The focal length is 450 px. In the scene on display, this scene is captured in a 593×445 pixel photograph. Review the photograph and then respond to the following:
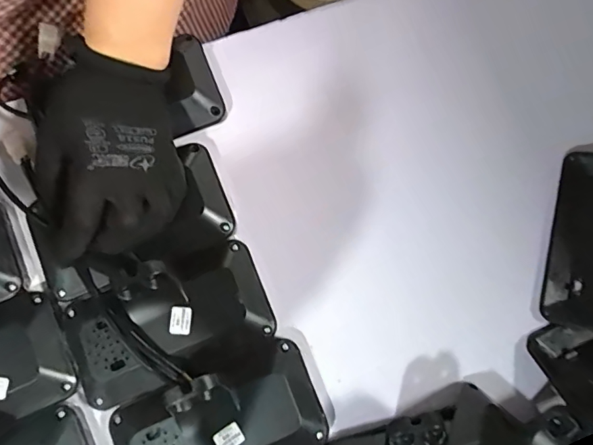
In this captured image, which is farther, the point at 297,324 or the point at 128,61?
the point at 297,324

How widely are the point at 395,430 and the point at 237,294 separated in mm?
160

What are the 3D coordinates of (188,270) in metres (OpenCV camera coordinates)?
(-0.088, 0.040, 0.383)

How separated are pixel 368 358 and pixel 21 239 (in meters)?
0.315

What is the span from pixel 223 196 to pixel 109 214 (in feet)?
0.321

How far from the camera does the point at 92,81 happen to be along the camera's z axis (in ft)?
1.098

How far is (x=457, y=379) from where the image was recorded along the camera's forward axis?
0.379m

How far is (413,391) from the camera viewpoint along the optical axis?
379mm

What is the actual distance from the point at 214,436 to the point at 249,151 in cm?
24.4

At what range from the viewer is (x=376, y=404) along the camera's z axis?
0.378 meters

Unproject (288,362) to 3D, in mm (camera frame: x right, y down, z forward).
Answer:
(-6, 115, 374)

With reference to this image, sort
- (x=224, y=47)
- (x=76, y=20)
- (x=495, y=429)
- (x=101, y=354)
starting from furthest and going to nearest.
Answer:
1. (x=76, y=20)
2. (x=224, y=47)
3. (x=101, y=354)
4. (x=495, y=429)

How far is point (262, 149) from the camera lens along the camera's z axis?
0.438 metres

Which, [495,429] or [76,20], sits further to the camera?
[76,20]

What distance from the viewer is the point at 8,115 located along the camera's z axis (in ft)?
1.433

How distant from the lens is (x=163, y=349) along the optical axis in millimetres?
367

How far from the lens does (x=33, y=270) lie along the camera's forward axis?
1.333ft

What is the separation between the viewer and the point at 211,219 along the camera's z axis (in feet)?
1.289

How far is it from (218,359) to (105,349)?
87mm

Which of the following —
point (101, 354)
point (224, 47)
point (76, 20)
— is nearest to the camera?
point (101, 354)

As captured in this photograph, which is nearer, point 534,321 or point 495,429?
point 495,429

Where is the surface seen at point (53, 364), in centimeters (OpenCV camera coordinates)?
(-19.4, 11.3, 38.0)

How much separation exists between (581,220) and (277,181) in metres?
0.285
